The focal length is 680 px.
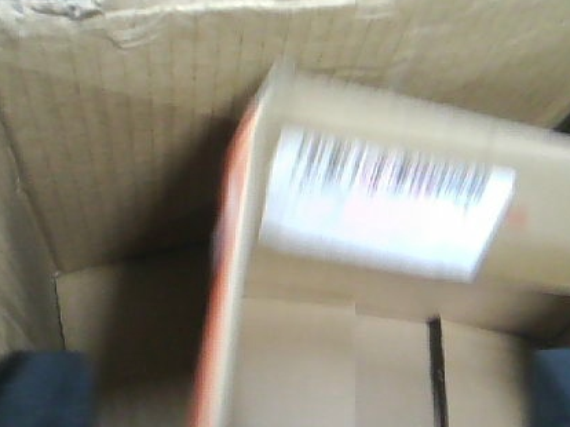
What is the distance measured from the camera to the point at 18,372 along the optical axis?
0.088 metres

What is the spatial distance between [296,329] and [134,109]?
5.85 inches

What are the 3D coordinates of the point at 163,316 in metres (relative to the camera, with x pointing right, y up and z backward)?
(-0.061, -0.051, -0.345)

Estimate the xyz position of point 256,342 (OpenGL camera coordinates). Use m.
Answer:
(-0.014, -0.062, -0.331)

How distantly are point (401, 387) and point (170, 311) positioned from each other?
0.398ft

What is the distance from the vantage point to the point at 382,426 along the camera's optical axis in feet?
1.077

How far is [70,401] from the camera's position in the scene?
87 millimetres

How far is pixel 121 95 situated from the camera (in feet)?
0.754

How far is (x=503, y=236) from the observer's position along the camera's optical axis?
0.266m

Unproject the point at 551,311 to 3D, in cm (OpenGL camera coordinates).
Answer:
(13.1, -4.8, -33.4)

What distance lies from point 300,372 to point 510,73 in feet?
0.548

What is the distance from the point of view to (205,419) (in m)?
0.140

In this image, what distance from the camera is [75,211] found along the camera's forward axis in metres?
0.295

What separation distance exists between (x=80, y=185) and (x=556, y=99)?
22.2cm

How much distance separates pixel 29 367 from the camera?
0.089 m

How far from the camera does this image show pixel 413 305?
338 mm
